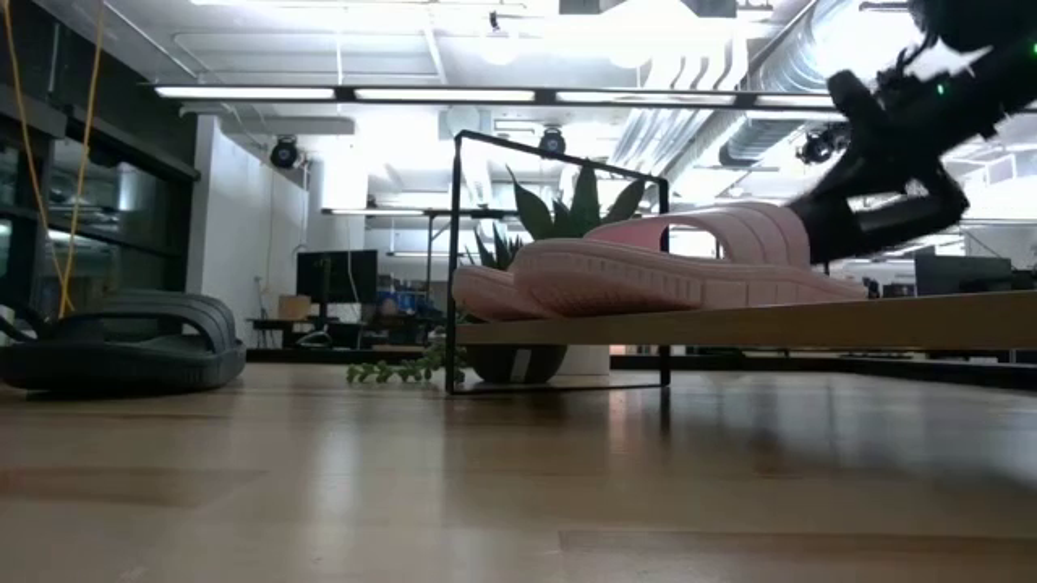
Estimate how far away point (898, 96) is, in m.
0.498
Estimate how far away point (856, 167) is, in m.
0.504
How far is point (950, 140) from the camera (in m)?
0.464
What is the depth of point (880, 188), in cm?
51.3
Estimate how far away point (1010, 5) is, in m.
0.424
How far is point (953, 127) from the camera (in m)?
0.455
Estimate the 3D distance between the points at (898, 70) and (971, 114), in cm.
8.6
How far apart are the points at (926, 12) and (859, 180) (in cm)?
15.1
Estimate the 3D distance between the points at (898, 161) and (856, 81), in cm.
10.1
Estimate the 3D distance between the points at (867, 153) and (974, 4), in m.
0.133
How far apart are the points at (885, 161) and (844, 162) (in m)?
0.035
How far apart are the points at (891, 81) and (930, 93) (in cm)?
4.7
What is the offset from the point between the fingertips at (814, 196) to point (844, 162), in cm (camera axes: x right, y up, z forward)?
1.4, 2.9, -3.1
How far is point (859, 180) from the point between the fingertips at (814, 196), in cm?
4.5
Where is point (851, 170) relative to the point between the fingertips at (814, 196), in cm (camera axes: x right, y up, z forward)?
0.6, 1.5, -5.3
